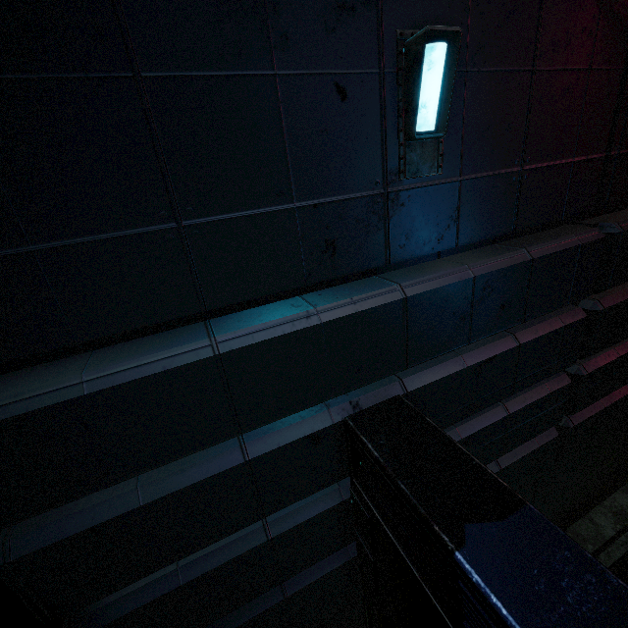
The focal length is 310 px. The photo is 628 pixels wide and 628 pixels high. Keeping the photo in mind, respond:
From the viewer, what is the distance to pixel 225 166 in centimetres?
191

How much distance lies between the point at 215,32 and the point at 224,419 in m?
2.32

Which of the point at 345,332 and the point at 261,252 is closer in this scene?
the point at 261,252

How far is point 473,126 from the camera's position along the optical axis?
8.30ft

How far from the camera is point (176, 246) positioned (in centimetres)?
194

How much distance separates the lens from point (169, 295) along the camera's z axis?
2.01 meters

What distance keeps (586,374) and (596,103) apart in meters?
3.24

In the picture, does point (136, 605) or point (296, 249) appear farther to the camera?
point (136, 605)

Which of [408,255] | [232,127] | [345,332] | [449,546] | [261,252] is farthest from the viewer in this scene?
[408,255]

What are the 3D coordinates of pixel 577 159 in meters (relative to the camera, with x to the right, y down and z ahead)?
(2.64, -1.55, 3.15)

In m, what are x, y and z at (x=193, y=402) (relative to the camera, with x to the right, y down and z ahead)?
(-0.80, 0.59, 2.08)

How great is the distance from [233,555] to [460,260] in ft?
10.9

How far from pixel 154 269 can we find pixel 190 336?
19.5 inches

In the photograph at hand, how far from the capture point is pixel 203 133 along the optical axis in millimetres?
1812

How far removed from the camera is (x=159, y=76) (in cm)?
165

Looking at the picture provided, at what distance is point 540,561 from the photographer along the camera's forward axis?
60.7 inches

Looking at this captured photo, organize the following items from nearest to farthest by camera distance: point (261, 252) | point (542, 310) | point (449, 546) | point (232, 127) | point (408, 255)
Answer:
point (449, 546) < point (232, 127) < point (261, 252) < point (408, 255) < point (542, 310)

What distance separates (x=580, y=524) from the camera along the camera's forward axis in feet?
20.2

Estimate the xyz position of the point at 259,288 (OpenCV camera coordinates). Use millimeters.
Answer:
(-389, -179, 2240)

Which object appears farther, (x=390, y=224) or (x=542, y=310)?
(x=542, y=310)

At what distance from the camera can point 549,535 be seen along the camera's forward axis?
1643mm

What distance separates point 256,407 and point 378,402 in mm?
1124

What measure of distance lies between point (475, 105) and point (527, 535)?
2934mm
